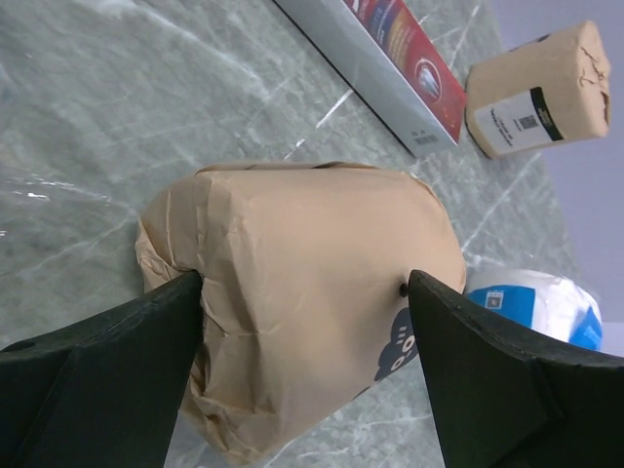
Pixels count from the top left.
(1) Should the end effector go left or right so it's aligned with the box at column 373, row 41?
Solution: Right
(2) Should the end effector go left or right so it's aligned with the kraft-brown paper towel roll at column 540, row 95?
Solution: Right
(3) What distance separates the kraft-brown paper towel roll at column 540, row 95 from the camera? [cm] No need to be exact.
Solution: 35 cm
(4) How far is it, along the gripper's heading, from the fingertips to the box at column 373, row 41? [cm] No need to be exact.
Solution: 17 cm
